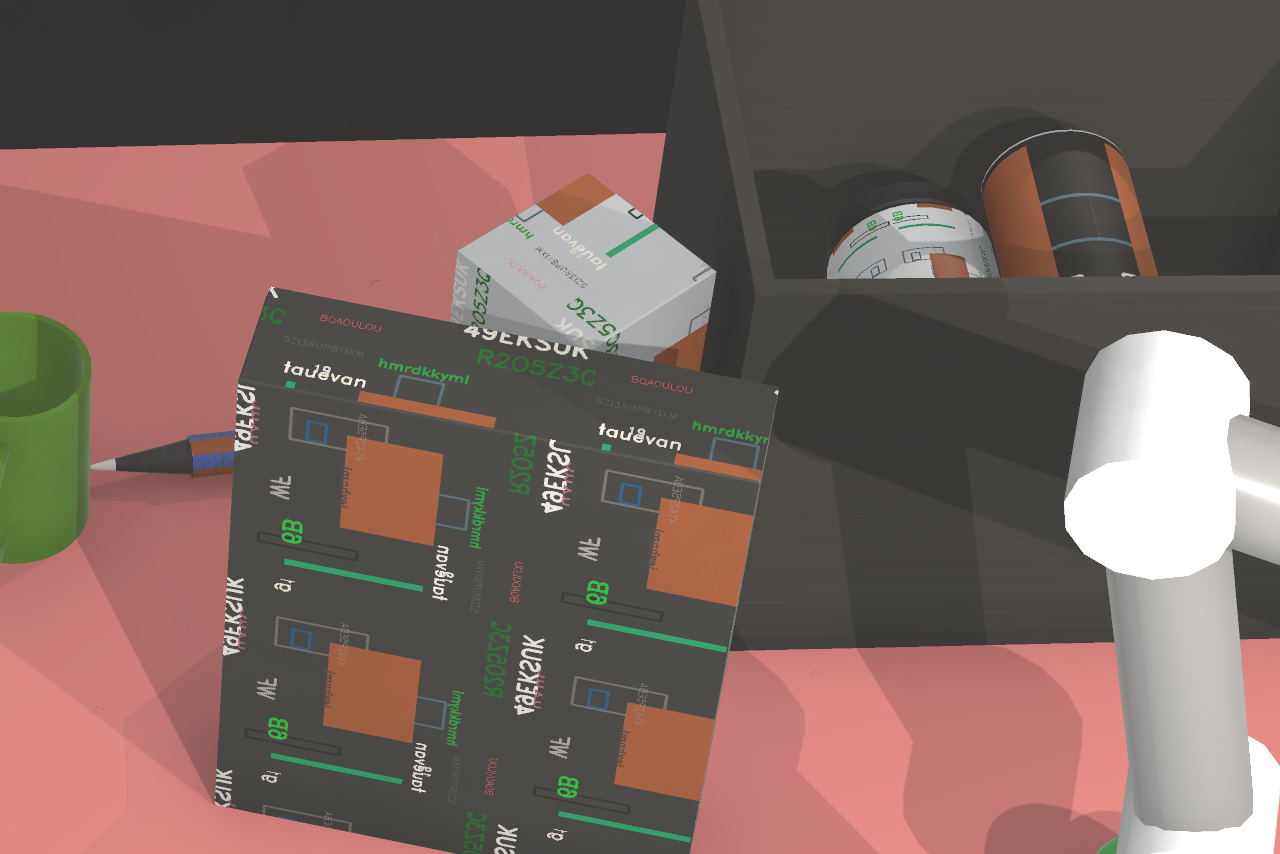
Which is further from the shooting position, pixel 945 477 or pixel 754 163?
pixel 754 163

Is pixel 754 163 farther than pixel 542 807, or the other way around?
pixel 754 163

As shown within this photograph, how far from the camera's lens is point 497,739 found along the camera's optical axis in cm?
168.4

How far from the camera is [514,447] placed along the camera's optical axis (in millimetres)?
1562

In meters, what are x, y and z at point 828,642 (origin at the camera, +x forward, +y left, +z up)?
(1.838, -0.082, -0.094)

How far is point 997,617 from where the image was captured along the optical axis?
183.9 centimetres

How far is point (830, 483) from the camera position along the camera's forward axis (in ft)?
5.778

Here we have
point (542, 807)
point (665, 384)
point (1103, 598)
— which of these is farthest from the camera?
point (1103, 598)

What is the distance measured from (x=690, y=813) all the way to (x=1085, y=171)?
340 mm

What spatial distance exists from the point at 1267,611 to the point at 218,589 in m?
0.462

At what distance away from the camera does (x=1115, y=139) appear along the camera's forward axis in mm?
1903

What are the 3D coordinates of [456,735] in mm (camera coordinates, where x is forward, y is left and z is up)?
(1687, 74, -124)

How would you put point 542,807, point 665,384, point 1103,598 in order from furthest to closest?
point 1103,598 → point 542,807 → point 665,384

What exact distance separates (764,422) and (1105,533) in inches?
8.55

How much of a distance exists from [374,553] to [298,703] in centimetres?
10.1

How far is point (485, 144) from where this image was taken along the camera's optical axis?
204.0 centimetres

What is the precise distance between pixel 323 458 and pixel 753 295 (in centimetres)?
20.0

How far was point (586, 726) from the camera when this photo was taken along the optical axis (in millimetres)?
1669

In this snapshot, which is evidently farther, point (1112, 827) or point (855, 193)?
point (855, 193)

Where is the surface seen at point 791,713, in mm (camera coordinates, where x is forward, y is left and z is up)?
(1814, -65, -124)

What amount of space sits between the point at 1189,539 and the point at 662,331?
0.362 meters

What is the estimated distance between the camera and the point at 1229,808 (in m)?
1.499

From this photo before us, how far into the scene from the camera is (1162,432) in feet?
4.497
